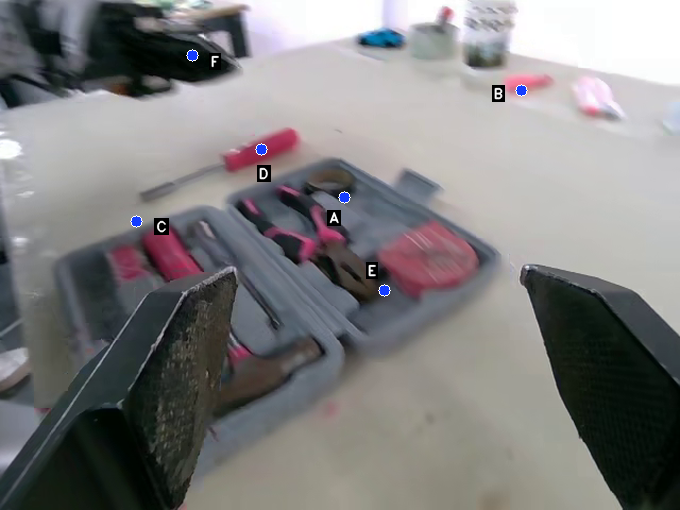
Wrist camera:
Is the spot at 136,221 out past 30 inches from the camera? No
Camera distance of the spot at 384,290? 10.4 inches
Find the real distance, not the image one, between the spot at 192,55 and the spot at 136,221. 6.0 inches
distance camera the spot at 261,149 16.9 inches
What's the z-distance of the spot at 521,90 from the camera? 22.8 inches
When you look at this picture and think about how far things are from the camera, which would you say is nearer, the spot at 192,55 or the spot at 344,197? The spot at 192,55
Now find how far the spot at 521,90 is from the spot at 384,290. 18.3 inches
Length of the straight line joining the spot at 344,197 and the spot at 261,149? 5.1 inches
